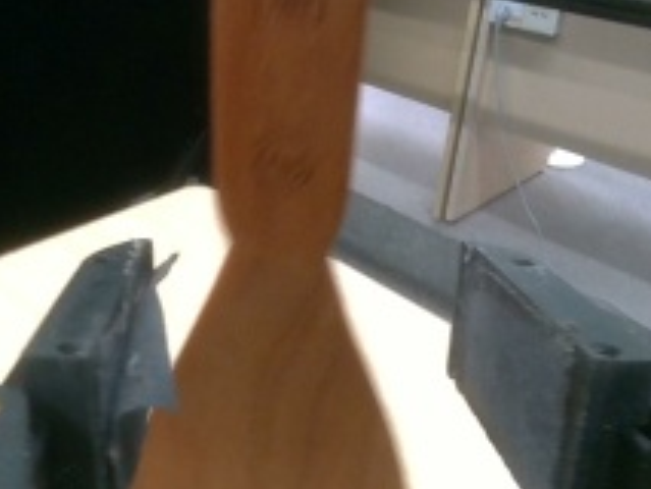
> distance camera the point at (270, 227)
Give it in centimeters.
13.1
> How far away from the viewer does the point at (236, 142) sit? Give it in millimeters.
125
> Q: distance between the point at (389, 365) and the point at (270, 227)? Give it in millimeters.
441
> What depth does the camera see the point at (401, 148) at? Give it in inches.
104.7
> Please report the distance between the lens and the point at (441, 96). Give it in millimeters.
2050
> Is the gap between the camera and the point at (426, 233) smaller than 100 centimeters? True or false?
False.
